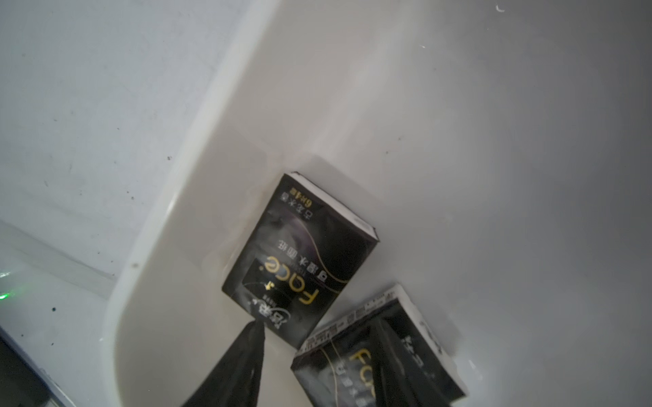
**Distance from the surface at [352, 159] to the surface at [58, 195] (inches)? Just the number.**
7.6

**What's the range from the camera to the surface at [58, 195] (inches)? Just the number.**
5.9

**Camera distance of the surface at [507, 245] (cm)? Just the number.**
10.1

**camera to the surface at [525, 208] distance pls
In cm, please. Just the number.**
9.7

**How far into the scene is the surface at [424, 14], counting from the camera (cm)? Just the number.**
9.5

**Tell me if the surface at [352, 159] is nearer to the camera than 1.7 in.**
No

